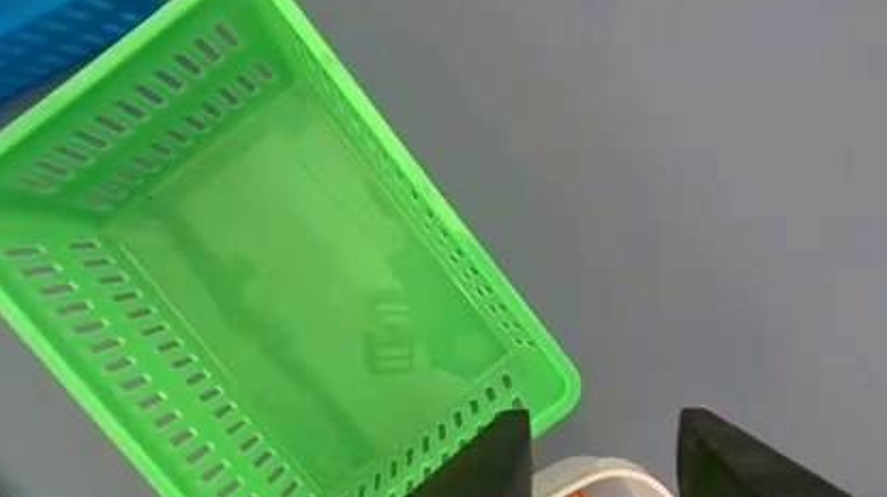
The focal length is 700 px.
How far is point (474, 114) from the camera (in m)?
0.243
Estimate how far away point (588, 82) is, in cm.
24.5
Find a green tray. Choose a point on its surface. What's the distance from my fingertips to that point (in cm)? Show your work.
Where the fingertips would meet: pixel (611, 445), depth ≈ 10.9 cm
Green tray: pixel (228, 309), depth ≈ 24.3 cm
Ahead = object depth - fingertip depth = 24.3 - 10.9 = 13.4 cm
Right of the fingertips ≈ -12.1 cm
Down from the fingertips ≈ -2.4 cm
Distance = √(ahead² + right² + down²) = √(13.4² + (-12.1)² + (-2.4)²) = 18.2 cm
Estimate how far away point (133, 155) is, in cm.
21.9
